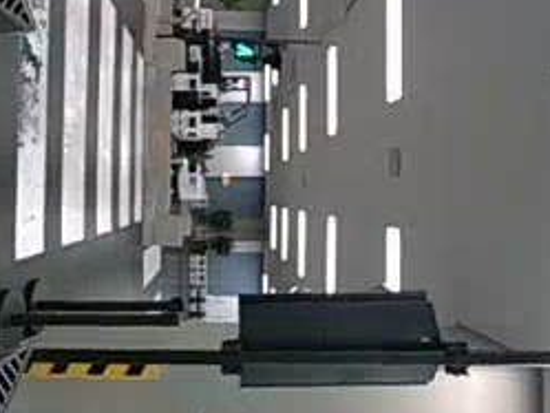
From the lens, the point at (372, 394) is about 2.4 m away.
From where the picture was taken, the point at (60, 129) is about 3.0 m away.
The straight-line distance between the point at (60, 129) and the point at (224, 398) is 1.9 m.
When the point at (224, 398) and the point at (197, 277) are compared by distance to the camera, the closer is the point at (224, 398).
